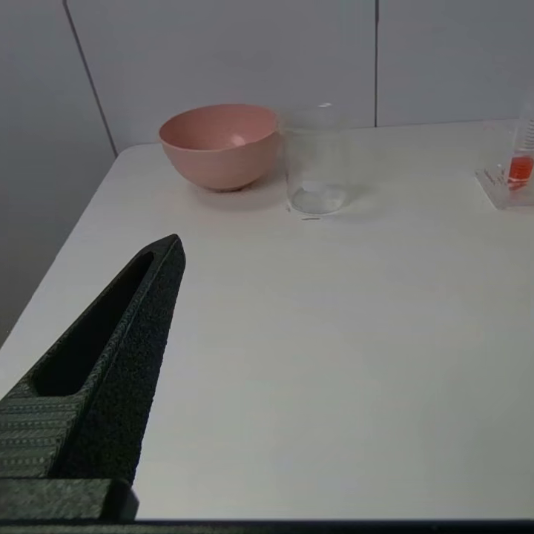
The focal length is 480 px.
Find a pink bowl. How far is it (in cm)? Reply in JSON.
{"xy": [216, 158], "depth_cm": 53.1}
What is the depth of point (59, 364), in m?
0.079
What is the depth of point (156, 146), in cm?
71.0
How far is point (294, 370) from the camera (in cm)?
37.8
